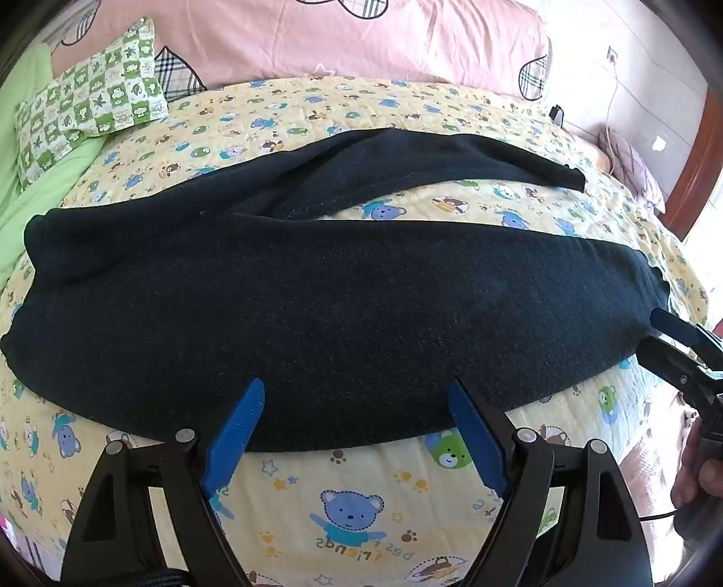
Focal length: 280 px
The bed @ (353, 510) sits 10.6 cm from the camera.
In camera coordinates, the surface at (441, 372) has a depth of 13.2 cm.
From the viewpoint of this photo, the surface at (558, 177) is 26.3 cm away.
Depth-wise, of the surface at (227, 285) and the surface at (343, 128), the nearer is the surface at (227, 285).
